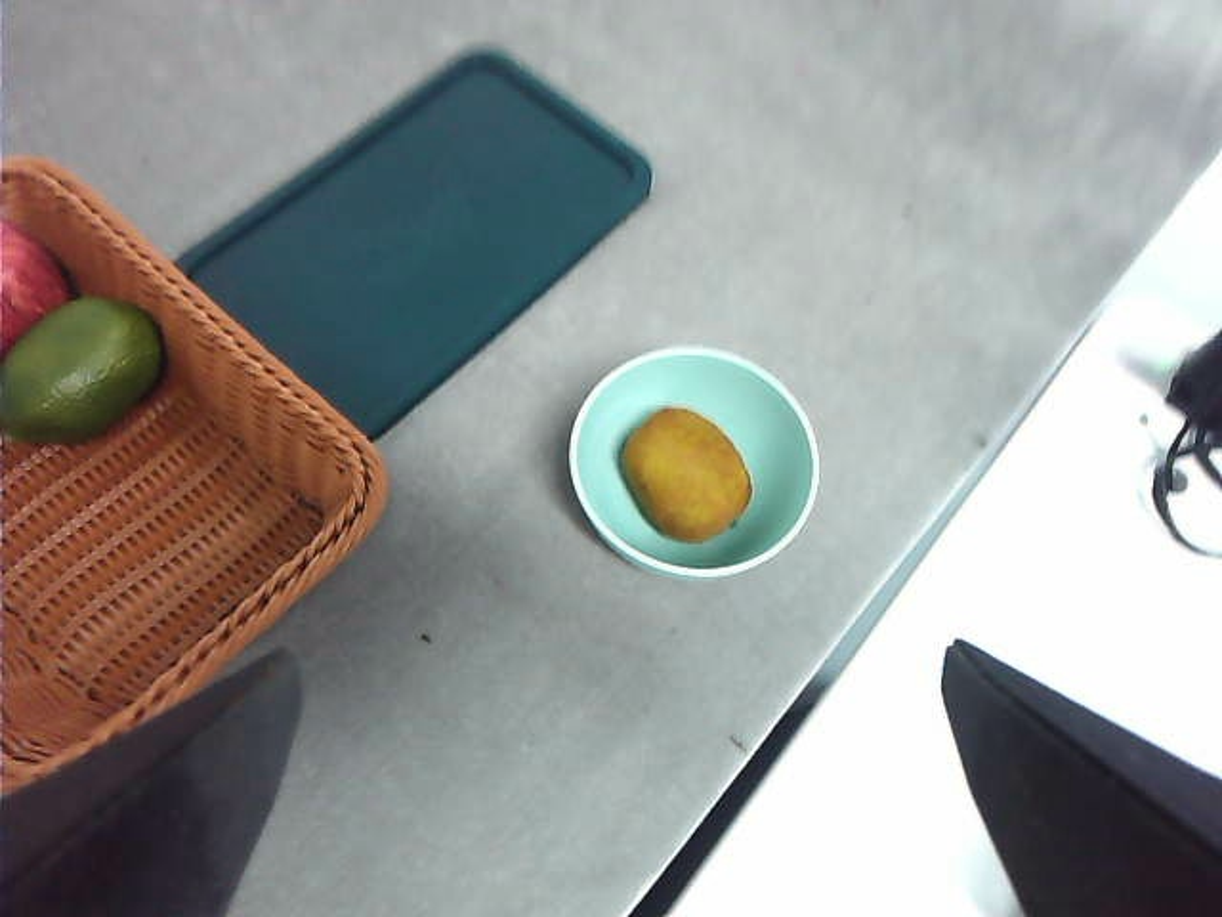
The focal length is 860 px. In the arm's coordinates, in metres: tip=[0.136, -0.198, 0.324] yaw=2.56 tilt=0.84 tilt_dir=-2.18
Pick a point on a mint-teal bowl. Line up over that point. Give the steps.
Mint-teal bowl: at (722, 386)
Going straight down, the gripper lands at: (607, 839)
Offset right in the picture: about 0.059 m
Offset up in the picture: about 0.217 m
Picture right, in the arm's axes = (cos(yaw), sin(yaw)) = (cos(2.56), sin(2.56)) = (-0.836, 0.549)
Picture up, in the arm's axes = (-sin(yaw), cos(yaw)) = (-0.549, -0.836)
Move = offset right * picture right + offset up * picture up = 0.059 * (-0.836, 0.549) + 0.217 * (-0.549, -0.836) = (-0.168, -0.149) m
Goal = tip + move = (0.136, -0.198) + (-0.168, -0.149) = (-0.032, -0.347) m
Distance to move = sqrt((-0.168)^2 + (-0.149)^2) = 0.225 m
Already lined up (within 0.02 m)? 0.225 >= 0.02, so no
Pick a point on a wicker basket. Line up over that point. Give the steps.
Wicker basket: at (163, 539)
Going straight down, the gripper lands at: (607, 839)
Offset right in the picture: about -0.219 m
Offset up in the picture: about 0.134 m
Picture right, in the arm's axes = (cos(yaw), sin(yaw)) = (cos(2.56), sin(2.56)) = (-0.836, 0.549)
Picture up, in the arm's axes = (-sin(yaw), cos(yaw)) = (-0.549, -0.836)
Move = offset right * picture right + offset up * picture up = -0.219 * (-0.836, 0.549) + 0.134 * (-0.549, -0.836) = (0.110, -0.232) m
Goal = tip + move = (0.136, -0.198) + (0.110, -0.232) = (0.246, -0.430) m
Distance to move = sqrt(0.110^2 + (-0.232)^2) = 0.257 m
Already lined up (within 0.02 m)? 0.257 >= 0.02, so no
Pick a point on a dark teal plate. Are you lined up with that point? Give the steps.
Dark teal plate: at (379, 268)
Going straight down, the gripper lands at: (607, 839)
Offset right in the picture: about -0.136 m
Offset up in the picture: about 0.307 m
Picture right, in the arm's axes = (cos(yaw), sin(yaw)) = (cos(2.56), sin(2.56)) = (-0.836, 0.549)
Picture up, in the arm's axes = (-sin(yaw), cos(yaw)) = (-0.549, -0.836)
Move = offset right * picture right + offset up * picture up = -0.136 * (-0.836, 0.549) + 0.307 * (-0.549, -0.836) = (-0.055, -0.331) m
Goal = tip + move = (0.136, -0.198) + (-0.055, -0.331) = (0.081, -0.529) m
Distance to move = sqrt((-0.055)^2 + (-0.331)^2) = 0.336 m
Lined up (within 0.02 m)? 0.336 >= 0.02, so no
